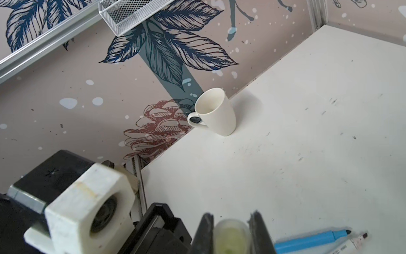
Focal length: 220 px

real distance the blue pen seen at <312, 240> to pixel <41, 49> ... 603 mm
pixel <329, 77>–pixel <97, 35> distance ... 567 mm
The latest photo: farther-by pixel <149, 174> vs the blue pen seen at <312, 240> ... 304 mm
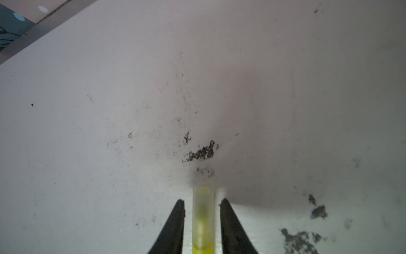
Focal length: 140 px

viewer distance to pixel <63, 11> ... 157 mm
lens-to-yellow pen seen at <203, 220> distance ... 98 mm
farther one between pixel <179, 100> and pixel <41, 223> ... Pixel <41, 223>
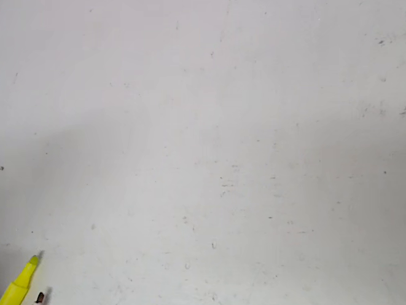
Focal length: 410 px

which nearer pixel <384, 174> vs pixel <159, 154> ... Pixel <384, 174>
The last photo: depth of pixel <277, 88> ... 319 mm
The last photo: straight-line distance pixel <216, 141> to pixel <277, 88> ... 61 mm
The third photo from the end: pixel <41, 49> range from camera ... 482 mm
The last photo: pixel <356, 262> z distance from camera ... 237 mm
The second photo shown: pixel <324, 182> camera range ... 86 mm
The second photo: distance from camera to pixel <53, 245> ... 157 mm
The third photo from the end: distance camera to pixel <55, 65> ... 531 mm
